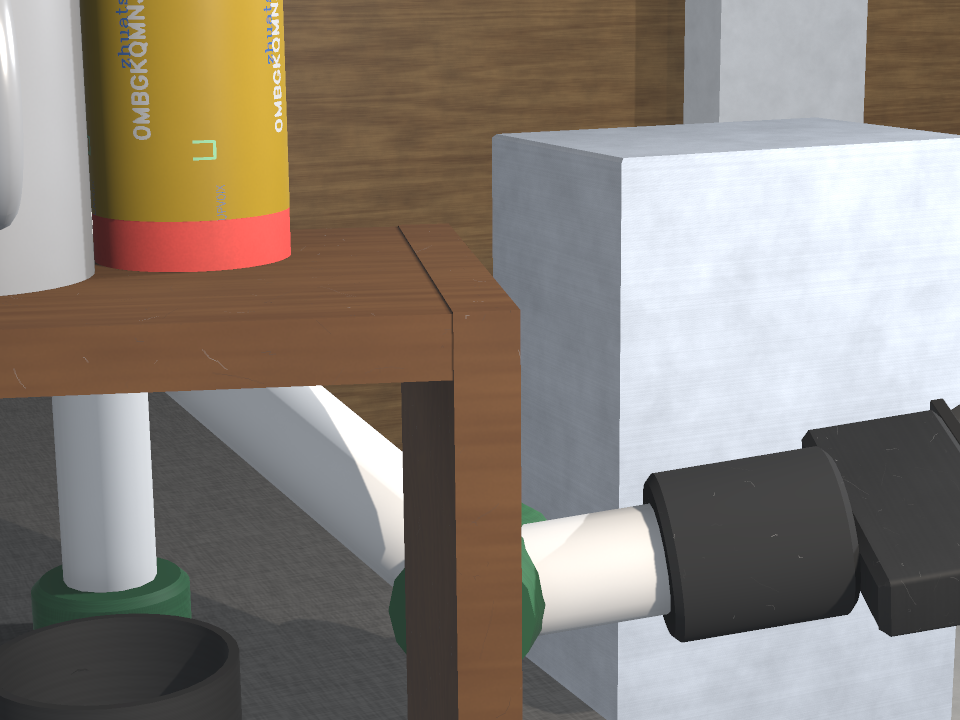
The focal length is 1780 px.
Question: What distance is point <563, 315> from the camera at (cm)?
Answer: 175.4 cm or so.

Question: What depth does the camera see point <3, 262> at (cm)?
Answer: Point <3, 262> sits about 48.8 cm away.

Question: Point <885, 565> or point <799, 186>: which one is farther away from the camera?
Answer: Point <799, 186>.

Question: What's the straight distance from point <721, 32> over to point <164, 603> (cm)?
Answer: ~284.0 cm

